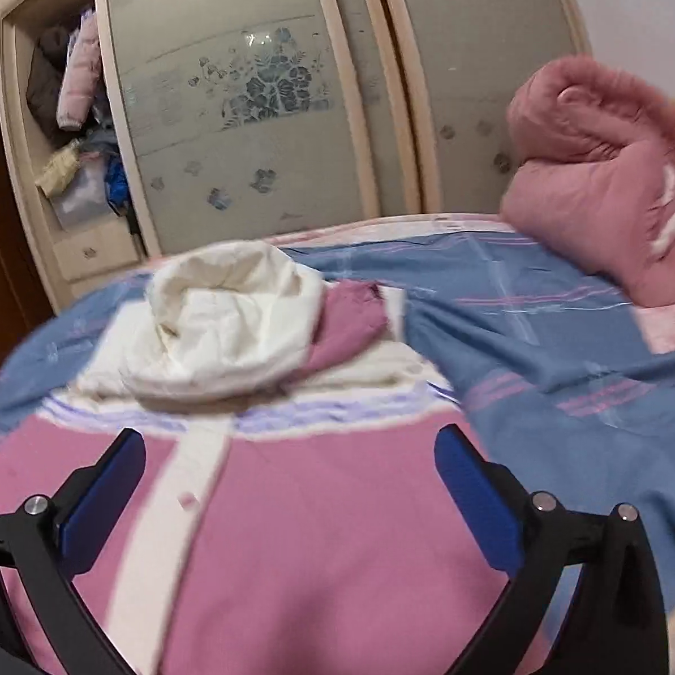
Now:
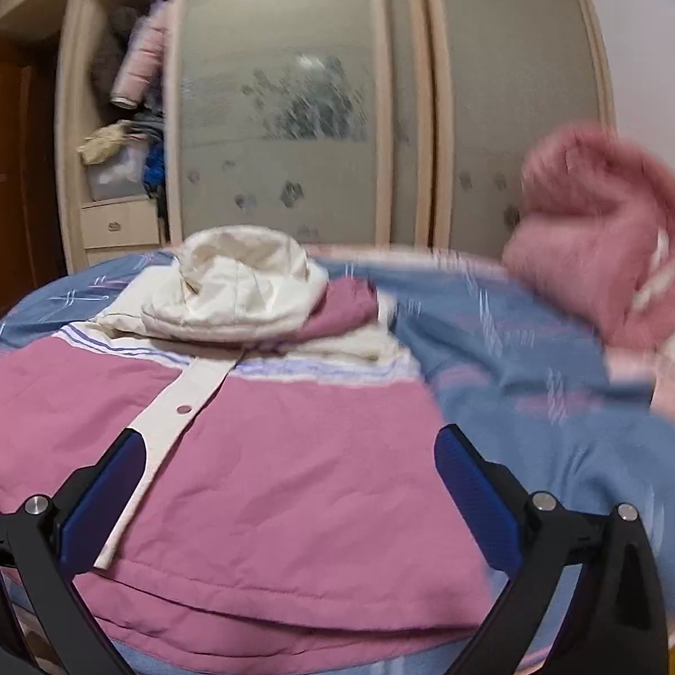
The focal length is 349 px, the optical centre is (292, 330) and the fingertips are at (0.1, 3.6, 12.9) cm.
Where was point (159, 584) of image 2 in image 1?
out of view
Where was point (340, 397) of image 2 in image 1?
[366, 446]
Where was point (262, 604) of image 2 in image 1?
out of view
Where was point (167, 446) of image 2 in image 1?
[178, 557]
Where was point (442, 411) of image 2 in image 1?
[482, 439]
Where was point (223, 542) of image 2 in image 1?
[265, 659]
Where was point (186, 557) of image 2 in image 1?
out of view
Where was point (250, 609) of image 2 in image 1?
out of view
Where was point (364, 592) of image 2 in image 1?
out of view
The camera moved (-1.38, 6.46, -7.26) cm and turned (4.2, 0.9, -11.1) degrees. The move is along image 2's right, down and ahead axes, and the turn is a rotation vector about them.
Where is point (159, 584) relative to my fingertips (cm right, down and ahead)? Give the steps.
Same point in image 1: out of view, so can't triangulate
Estimated depth ≈ 16.0 cm
Right of the camera ≈ -8.1 cm
Down from the camera ≈ 15.5 cm
Offset = (right, down, depth) - fingertips = (-8.1, 15.5, 16.0) - (0.1, 3.6, 12.9) = (-8.2, 11.9, 3.1) cm
Would the fingertips close on that exact spot? no
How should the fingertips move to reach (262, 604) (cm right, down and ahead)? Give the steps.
Same point in image 1: out of view, so can't triangulate
Estimated depth ≈ 14.8 cm
Right of the camera ≈ -1.7 cm
Down from the camera ≈ 15.1 cm
Offset = (right, down, depth) - fingertips = (-1.7, 15.1, 14.8) - (0.1, 3.6, 12.9) = (-1.8, 11.5, 1.9) cm
Would the fingertips close on that exact spot? no
